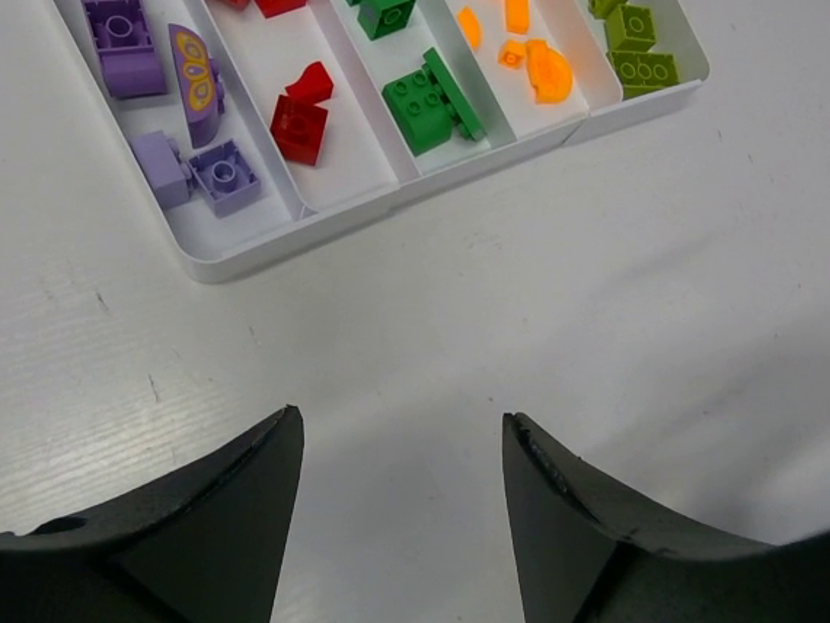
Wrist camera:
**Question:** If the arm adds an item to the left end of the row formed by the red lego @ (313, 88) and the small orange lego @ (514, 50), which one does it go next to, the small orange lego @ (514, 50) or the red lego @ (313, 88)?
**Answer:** The red lego

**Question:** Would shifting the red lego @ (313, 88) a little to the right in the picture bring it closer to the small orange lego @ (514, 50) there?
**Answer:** Yes

